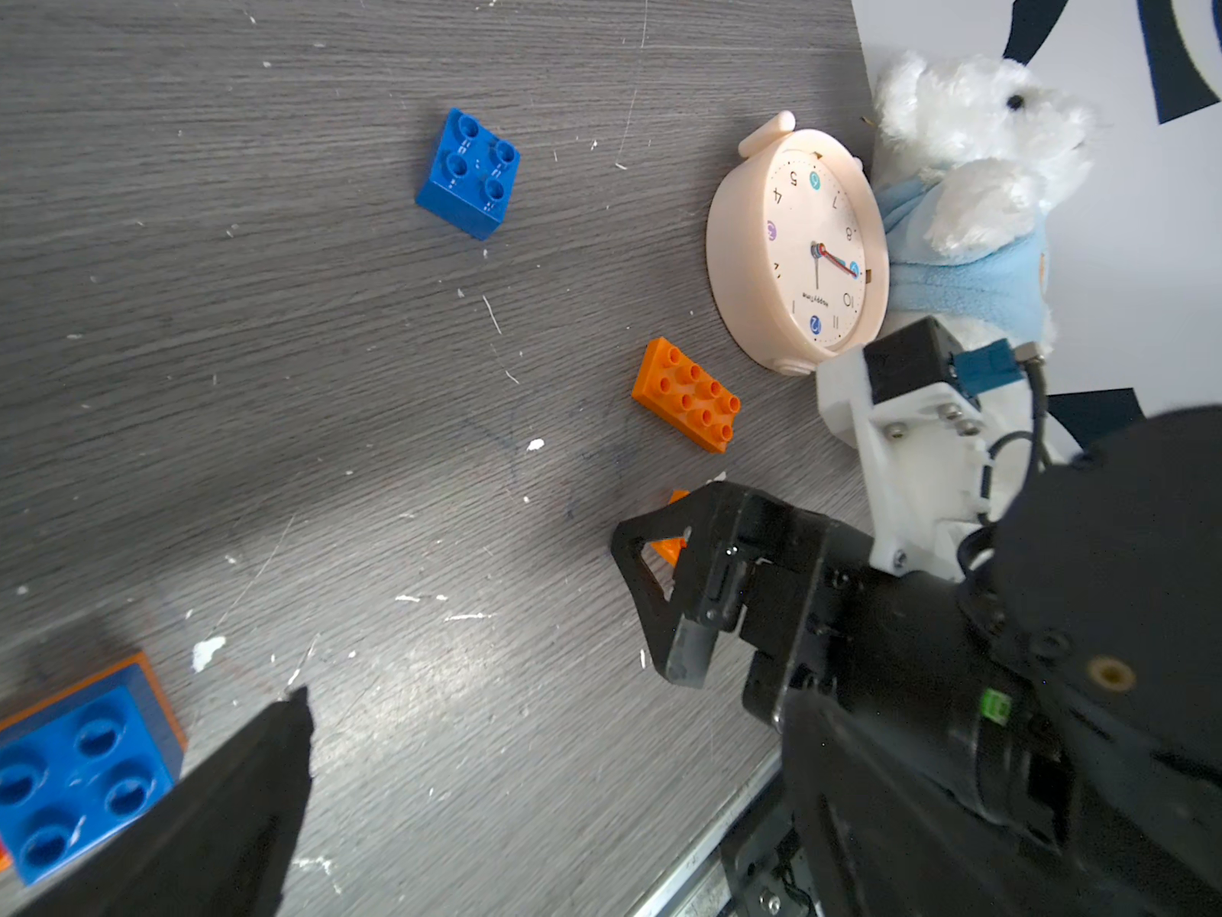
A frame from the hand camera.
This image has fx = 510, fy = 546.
Which direction, right or left from the camera's perspective, does the orange brick located at column 676, row 390 travel if someone pushes it directly toward the blue brick located at column 473, row 170?
Left

Viewed from the camera, which direction does the orange brick located at column 676, row 390 move if it trades places with the blue brick located at column 473, row 170: left or right?
Left

In OpenGL-style texture coordinates with v = 0 at the bottom of the image, which has the greater v, the blue brick located at column 473, row 170 or the orange brick located at column 676, row 390?
The blue brick

With a dark bar growing down from the image's top, would the blue brick located at column 473, row 170 stay uncovered longer than the orange brick located at column 676, row 390?
No

